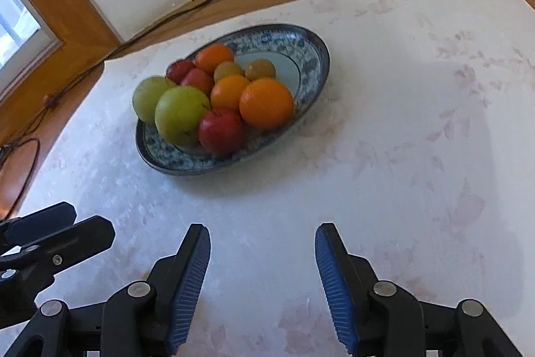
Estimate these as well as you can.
I'm wondering whether the red fruit at (220, 130) is less wide than 0.73 inches.

no

Which has the larger depth value, the fruit plate or the red fruit at (220, 130)? Answer in a sentence.

I think the fruit plate.

